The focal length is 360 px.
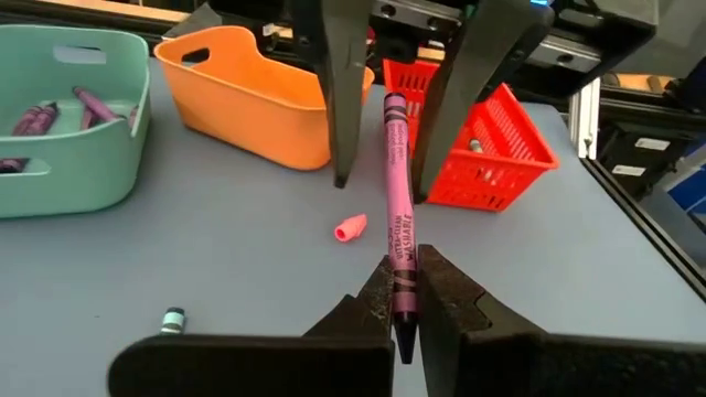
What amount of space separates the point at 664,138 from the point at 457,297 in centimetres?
55.8

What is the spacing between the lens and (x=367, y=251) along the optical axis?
226 mm

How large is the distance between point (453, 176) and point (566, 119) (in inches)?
10.39

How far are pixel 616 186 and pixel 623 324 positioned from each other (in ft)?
0.562

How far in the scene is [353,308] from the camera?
0.220 ft

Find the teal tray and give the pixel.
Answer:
[66, 132]

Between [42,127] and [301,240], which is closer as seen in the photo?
[301,240]

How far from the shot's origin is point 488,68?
0.132 metres

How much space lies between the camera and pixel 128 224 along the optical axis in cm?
21.2

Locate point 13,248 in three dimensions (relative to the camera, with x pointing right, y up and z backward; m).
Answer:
(-0.182, -0.025, -0.188)

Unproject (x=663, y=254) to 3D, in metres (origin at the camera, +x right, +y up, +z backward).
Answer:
(0.237, -0.040, -0.272)

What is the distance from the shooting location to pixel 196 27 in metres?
0.414

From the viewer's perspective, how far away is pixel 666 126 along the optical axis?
1.517ft

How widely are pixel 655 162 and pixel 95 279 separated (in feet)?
2.087

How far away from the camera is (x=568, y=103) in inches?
16.77

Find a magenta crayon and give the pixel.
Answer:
[394, 188]

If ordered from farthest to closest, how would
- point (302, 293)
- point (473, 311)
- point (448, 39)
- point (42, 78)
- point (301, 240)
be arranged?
point (42, 78), point (301, 240), point (302, 293), point (448, 39), point (473, 311)

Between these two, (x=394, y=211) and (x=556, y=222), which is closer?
(x=394, y=211)

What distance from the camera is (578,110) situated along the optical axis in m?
0.378
